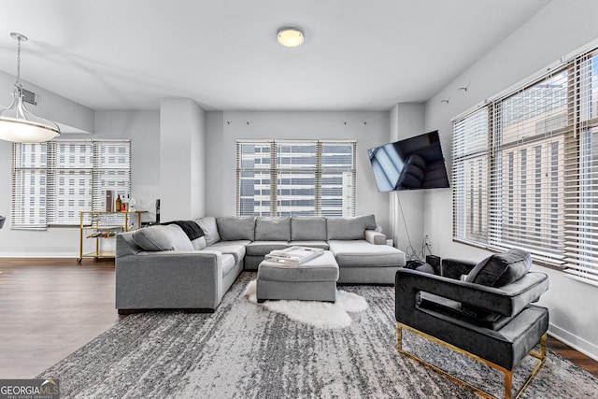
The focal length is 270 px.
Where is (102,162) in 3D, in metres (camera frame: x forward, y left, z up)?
(5.03, 3.71, 0.70)

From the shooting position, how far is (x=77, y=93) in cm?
420

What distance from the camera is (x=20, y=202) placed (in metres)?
4.95

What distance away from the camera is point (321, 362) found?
183 centimetres

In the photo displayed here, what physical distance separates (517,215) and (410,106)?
264 centimetres

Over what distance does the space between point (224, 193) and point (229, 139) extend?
3.31 feet

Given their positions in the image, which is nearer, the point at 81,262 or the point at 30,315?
the point at 30,315

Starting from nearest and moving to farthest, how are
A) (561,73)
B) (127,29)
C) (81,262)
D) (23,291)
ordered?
(561,73), (127,29), (23,291), (81,262)

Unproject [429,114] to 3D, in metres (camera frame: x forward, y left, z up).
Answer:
(4.34, -2.12, 1.38)

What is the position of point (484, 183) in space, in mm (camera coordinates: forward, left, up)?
(2996, -2084, 178)

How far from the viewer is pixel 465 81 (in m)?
3.33

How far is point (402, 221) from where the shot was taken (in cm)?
452

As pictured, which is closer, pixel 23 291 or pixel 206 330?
pixel 206 330

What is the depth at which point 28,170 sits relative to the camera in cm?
495

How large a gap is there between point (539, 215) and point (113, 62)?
471 cm

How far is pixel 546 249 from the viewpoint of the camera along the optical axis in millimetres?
2229

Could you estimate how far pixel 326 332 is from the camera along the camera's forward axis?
2.24m

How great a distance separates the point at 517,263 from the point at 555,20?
2.05m

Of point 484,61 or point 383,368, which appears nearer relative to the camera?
point 383,368

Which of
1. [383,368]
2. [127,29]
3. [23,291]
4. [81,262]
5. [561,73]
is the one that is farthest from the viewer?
[81,262]

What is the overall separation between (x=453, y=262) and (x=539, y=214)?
0.83 meters

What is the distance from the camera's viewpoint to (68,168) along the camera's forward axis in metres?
4.98

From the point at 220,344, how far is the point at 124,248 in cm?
143
